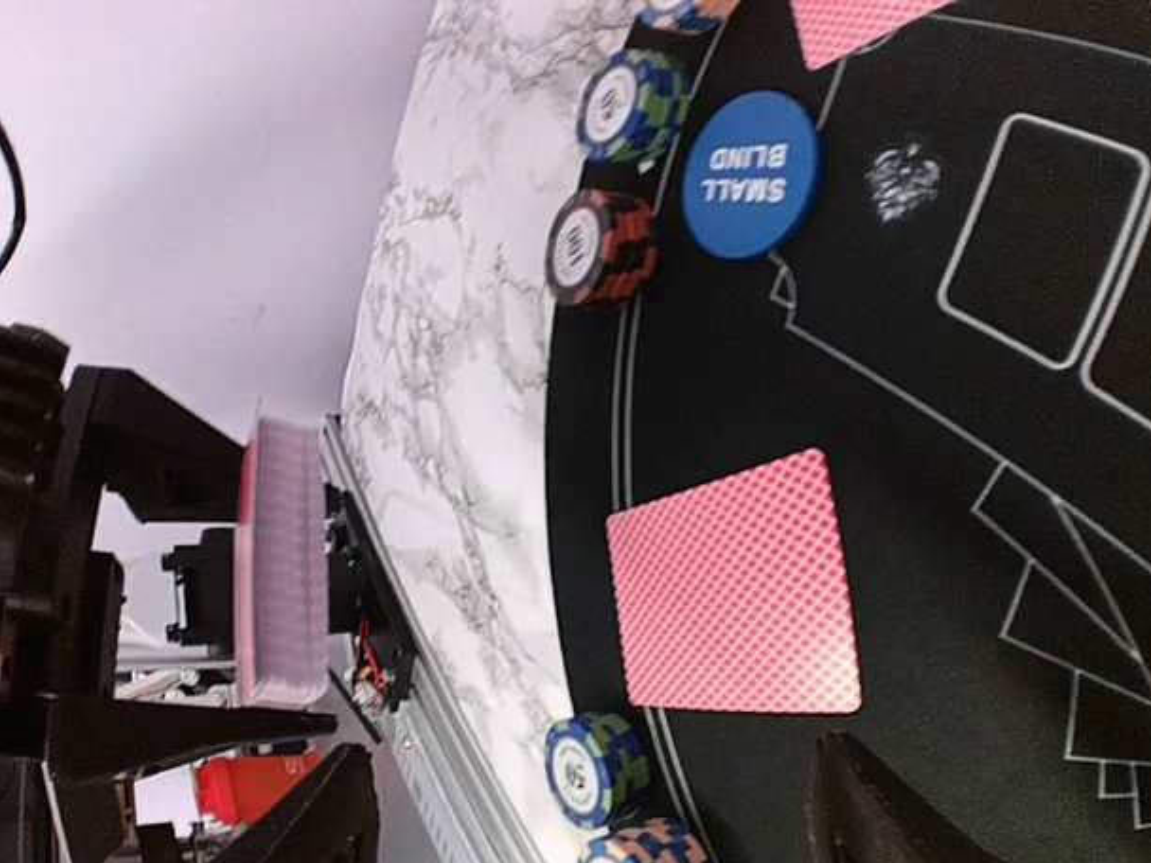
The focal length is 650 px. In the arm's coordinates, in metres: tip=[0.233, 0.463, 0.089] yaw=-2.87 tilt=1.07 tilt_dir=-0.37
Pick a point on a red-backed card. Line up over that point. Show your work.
Red-backed card: pixel (727, 566)
Spot straight below the gripper: (857, 690)
Error right in the image: about -0.042 m
Error up in the image: about 0.028 m
Image right, in the arm's axes = (cos(yaw), sin(yaw)) = (cos(-2.87), sin(-2.87)) = (-0.963, -0.268)
Image up, in the arm's axes = (-sin(yaw), cos(yaw)) = (0.268, -0.963)
Move = error right * image right + error up * image up = -0.042 * (-0.963, -0.268) + 0.028 * (0.268, -0.963) = (0.048, -0.016) m
Goal = tip + move = (0.233, 0.463) + (0.048, -0.016) = (0.281, 0.447) m
Length of the move = sqrt(0.048^2 + (-0.016)^2) = 0.051 m
Lined up already (within 0.02 m)? 0.051 >= 0.02, so no
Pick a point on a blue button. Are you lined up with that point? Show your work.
Blue button: pixel (752, 171)
Spot straight below the gripper: (857, 690)
Error right in the image: about -0.020 m
Error up in the image: about 0.131 m
Image right, in the arm's axes = (cos(yaw), sin(yaw)) = (cos(-2.87), sin(-2.87)) = (-0.963, -0.268)
Image up, in the arm's axes = (-sin(yaw), cos(yaw)) = (0.268, -0.963)
Move = error right * image right + error up * image up = -0.020 * (-0.963, -0.268) + 0.131 * (0.268, -0.963) = (0.054, -0.121) m
Goal = tip + move = (0.233, 0.463) + (0.054, -0.121) = (0.287, 0.342) m
Length of the move = sqrt(0.054^2 + (-0.121)^2) = 0.133 m
Lined up (within 0.02 m)? 0.133 >= 0.02, so no
